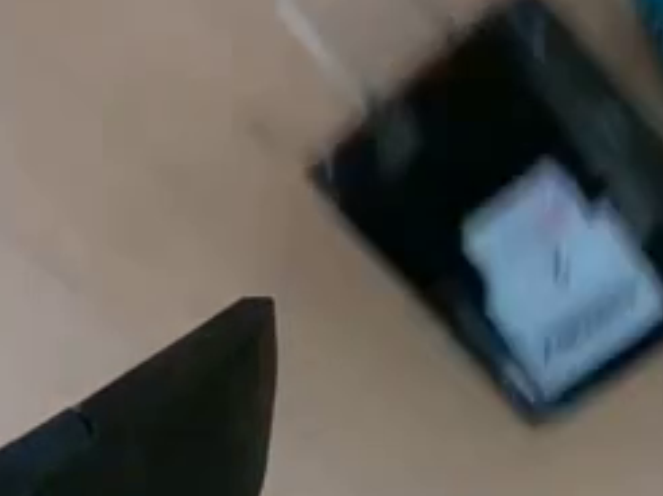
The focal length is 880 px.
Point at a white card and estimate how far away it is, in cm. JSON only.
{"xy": [591, 305], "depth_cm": 10.5}
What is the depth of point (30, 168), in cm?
12.2
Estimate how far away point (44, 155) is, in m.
0.121
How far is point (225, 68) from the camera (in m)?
0.115
